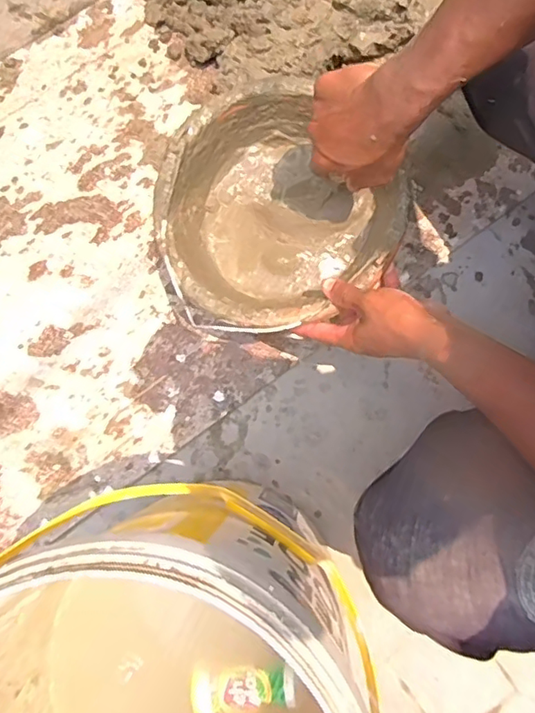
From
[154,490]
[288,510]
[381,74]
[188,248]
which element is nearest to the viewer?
[381,74]

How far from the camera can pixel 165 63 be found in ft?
2.28

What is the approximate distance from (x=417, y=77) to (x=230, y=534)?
39.3 centimetres

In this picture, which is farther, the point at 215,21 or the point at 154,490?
the point at 215,21

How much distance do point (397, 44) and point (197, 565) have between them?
25.40 inches

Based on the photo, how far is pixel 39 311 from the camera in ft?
2.34

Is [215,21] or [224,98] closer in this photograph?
[224,98]

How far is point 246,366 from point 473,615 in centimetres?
37.5

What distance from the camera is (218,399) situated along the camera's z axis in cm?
68.3

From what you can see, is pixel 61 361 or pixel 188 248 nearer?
pixel 188 248

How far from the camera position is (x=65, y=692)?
1.942 ft

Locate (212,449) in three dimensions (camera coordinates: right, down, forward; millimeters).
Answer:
(-59, 102, 695)

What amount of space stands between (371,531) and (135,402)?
0.37m

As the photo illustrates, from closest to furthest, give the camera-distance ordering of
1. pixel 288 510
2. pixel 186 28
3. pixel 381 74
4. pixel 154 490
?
pixel 381 74 → pixel 154 490 → pixel 288 510 → pixel 186 28

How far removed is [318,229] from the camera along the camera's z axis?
575mm

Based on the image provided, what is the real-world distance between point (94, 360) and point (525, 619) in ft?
1.75

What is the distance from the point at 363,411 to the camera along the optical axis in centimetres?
67.4

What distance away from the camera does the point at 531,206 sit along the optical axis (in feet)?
2.11

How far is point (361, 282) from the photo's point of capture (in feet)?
1.68

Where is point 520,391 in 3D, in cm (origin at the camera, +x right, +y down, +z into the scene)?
(18.3, 2.2, 37.3)

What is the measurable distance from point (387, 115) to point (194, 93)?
40.8 cm

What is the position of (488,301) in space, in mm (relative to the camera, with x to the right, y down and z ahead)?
(286, -74, 654)

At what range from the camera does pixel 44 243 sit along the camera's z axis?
71.6cm
